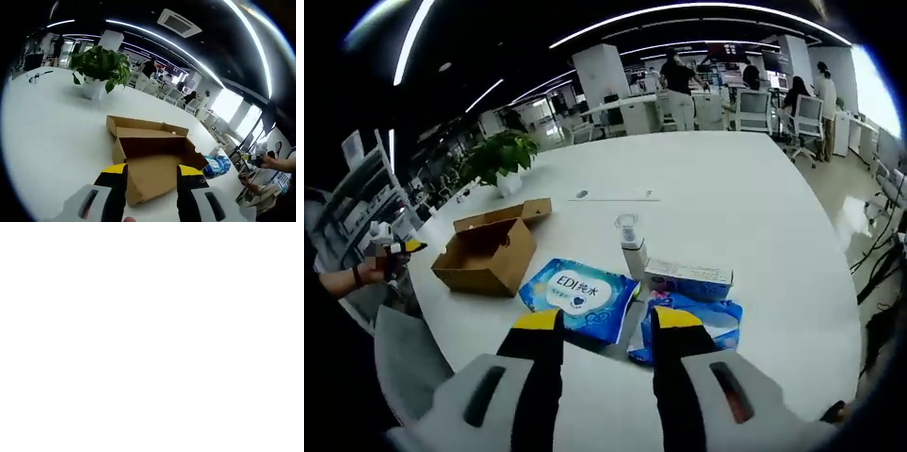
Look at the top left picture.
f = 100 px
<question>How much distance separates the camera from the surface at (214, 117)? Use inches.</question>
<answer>153.0</answer>
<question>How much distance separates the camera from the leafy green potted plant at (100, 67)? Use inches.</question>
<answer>13.1</answer>
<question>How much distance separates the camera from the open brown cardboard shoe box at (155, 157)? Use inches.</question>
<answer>13.3</answer>
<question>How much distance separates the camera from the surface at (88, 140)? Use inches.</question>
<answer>10.3</answer>
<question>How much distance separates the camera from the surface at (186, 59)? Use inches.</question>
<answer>162.5</answer>
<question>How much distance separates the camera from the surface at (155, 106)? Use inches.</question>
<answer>32.7</answer>
